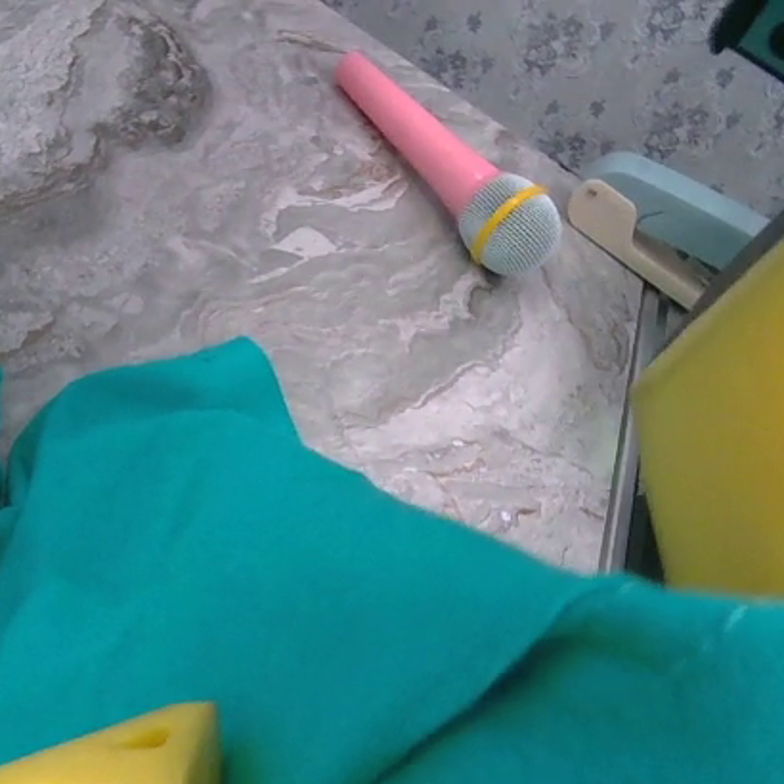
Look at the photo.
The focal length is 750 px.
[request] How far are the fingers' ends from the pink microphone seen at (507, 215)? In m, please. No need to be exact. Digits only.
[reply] 0.37
